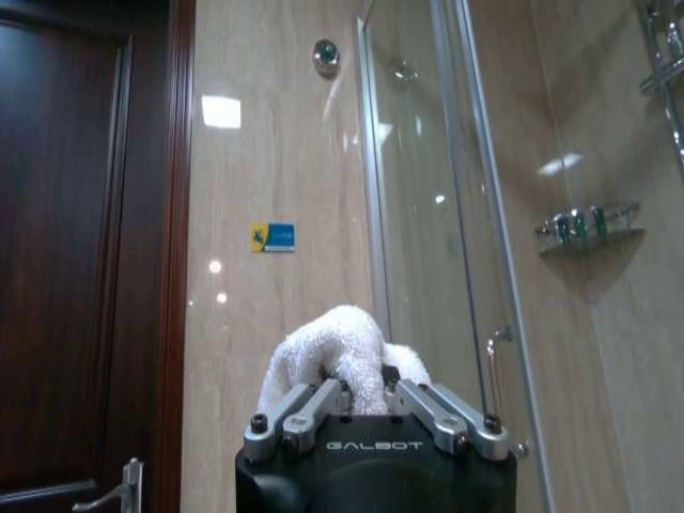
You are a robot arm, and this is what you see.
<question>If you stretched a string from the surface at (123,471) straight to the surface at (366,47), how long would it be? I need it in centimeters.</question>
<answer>Roughly 115.1 cm</answer>
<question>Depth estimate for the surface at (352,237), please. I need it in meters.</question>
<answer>Roughly 1.047 m</answer>
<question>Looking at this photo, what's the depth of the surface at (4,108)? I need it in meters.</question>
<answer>Roughly 0.939 m</answer>
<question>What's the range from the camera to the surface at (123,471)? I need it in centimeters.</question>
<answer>Roughly 84.2 cm</answer>
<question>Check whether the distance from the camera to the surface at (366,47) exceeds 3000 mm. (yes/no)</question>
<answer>No</answer>
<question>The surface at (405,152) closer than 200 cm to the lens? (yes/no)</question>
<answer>Yes</answer>
